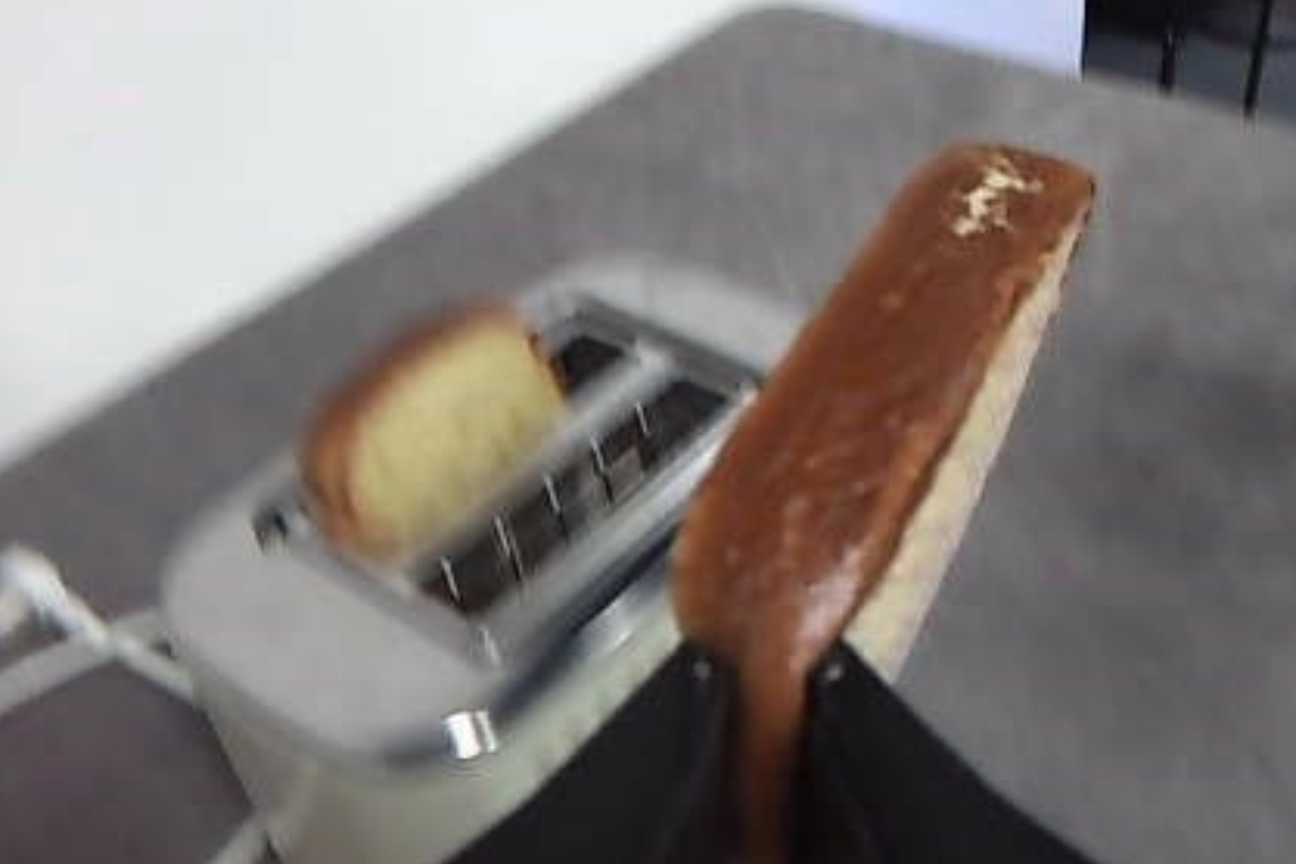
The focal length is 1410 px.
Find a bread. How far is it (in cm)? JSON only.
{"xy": [433, 427], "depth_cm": 50.0}
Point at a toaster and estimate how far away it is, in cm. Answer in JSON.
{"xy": [399, 700], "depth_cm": 43.1}
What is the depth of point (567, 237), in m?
0.964
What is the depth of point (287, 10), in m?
0.869
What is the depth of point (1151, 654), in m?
0.653
